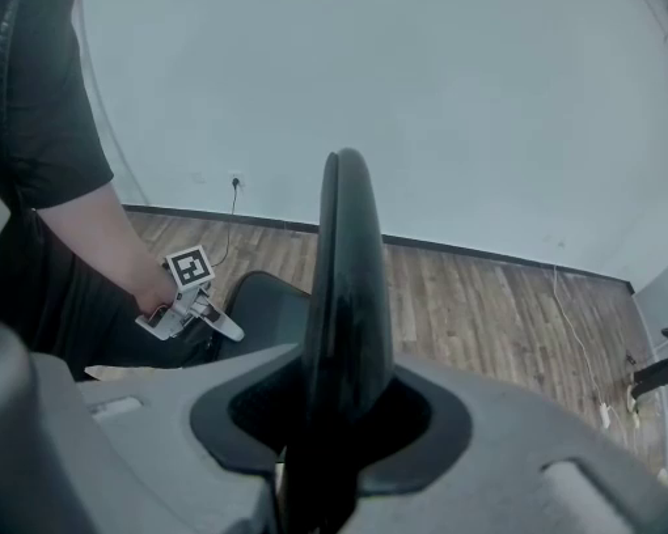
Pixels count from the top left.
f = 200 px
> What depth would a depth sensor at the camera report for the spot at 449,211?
41.1in.
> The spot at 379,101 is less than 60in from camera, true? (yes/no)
yes
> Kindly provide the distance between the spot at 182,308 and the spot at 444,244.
About 56.8in, straight-line.
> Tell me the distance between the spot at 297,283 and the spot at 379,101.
The distance is about 37.9in.
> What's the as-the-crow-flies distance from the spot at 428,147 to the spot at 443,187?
About 10.0in apart.
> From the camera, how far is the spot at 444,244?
Looks like 50.0in.
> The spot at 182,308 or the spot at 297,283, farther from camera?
The spot at 297,283 is further.
